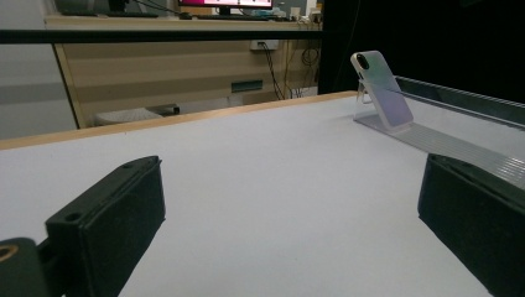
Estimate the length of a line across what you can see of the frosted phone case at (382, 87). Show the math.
Real size ~ 14.7 cm
Edges: (363, 51), (403, 127)
Apparent size = sqrt((403 - 363)**2 + (127 - 51)**2) = 86 px
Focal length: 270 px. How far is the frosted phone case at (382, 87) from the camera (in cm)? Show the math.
Distance from the camera = focal length * real size / apparent size = 270 * 14.7 / 86 = 46.2 cm
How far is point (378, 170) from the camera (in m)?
0.329
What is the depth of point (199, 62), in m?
1.427
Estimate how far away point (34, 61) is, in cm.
107.3
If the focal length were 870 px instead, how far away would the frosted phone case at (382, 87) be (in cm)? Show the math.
Distance from the camera = focal length * real size / apparent size = 870 * 14.7 / 86 = 148.7 cm
